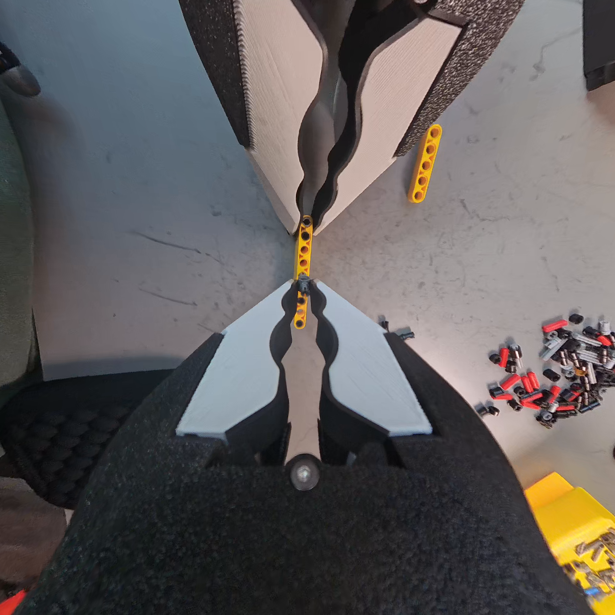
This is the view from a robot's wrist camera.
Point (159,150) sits 0.15 metres from the camera.
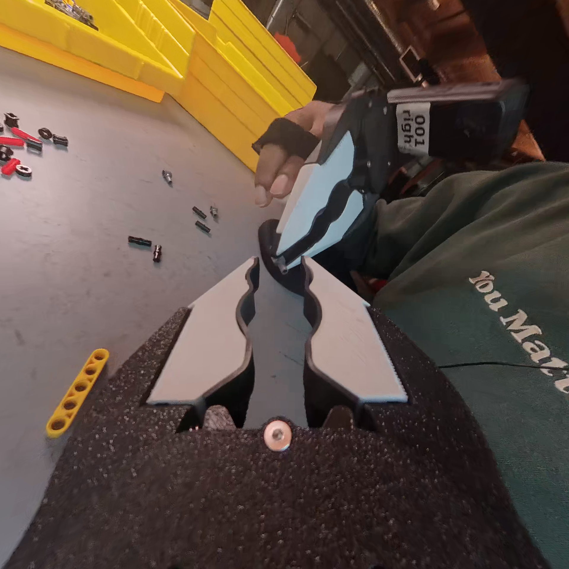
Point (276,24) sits 3.90 metres from the camera.
